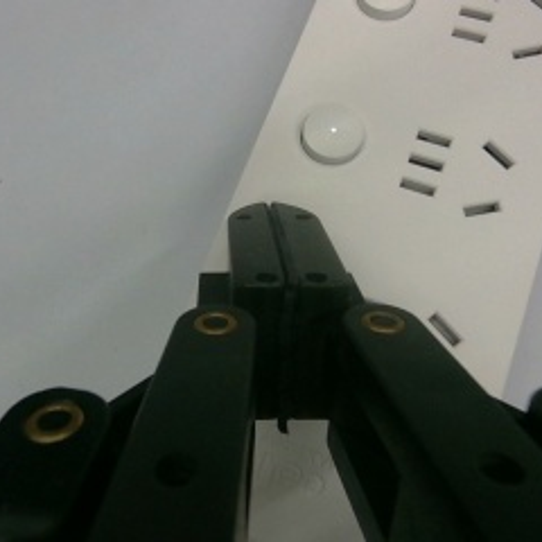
- Please state how far the power strip seen at 412,143 has to travel left/right, up/down and forward/back, in directions relative to the camera, to get to the round button seen at 333,129. [mm] Positive means right and down and forward. Format: JSON
- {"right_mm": -19, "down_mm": -4, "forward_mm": 2}
- Is the round button narrow enough to fit in a gripper that opens to 30 millimetres? Format: JSON
- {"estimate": true}
